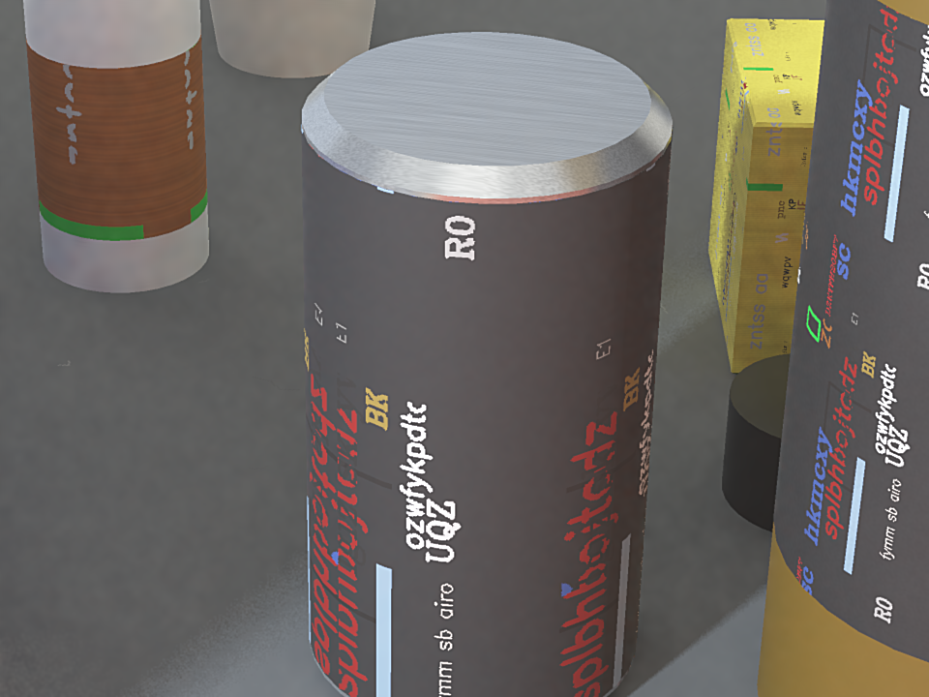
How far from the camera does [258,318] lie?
0.600 meters

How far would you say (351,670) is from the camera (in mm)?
457

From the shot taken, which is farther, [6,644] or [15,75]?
[15,75]

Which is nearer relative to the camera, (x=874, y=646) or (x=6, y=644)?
(x=874, y=646)

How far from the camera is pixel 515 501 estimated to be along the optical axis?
1.400ft

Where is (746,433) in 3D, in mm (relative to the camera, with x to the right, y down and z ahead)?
(61, 18, 517)

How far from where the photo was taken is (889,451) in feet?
1.325

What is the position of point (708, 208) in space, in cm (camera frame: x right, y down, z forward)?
(6.7, -3.9, 65.8)

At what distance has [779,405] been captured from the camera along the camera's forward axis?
0.521 metres

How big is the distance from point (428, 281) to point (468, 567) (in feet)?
0.193

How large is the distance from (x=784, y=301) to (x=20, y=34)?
0.980ft

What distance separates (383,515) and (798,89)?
0.605 ft

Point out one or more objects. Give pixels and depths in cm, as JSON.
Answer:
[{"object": "can", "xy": [480, 364], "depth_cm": 41.2}]

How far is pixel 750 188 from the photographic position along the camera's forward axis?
55.4 cm

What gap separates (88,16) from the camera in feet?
1.880

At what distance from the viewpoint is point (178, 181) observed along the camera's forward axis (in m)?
0.602

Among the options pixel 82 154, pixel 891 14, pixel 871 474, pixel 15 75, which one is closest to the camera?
pixel 891 14

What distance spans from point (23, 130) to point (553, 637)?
0.310 metres
